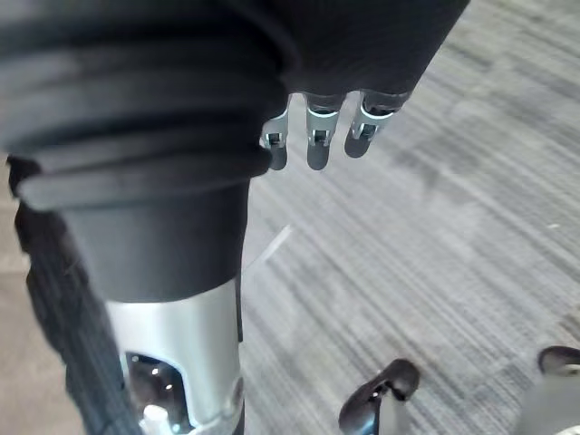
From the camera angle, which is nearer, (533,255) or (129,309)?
(129,309)

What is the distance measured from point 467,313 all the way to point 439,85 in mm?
456

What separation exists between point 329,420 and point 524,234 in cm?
50.8

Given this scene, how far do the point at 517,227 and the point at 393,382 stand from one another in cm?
35.9

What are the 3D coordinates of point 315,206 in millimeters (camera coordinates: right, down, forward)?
(74, -50, 630)

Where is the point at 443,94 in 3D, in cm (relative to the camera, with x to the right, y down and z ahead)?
(32.8, -27.3, 56.2)

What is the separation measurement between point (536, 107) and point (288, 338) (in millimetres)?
661

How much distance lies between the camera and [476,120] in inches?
21.00

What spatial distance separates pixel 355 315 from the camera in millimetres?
560

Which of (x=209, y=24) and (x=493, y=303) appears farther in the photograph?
(x=493, y=303)

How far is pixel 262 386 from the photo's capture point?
60.8cm

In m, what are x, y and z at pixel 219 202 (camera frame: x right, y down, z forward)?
(-0.013, -0.005, 0.056)

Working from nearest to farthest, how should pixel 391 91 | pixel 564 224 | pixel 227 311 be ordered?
pixel 227 311
pixel 391 91
pixel 564 224

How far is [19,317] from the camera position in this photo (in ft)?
1.710

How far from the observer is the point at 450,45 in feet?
1.866

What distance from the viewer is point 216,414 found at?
65mm

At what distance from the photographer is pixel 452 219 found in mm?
526

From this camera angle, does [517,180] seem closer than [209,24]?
No

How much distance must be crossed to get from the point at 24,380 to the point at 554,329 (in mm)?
899

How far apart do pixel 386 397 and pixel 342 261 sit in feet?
0.854

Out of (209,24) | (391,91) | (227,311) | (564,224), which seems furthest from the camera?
(564,224)

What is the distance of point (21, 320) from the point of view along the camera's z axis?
518 millimetres

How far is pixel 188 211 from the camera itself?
2.05 inches
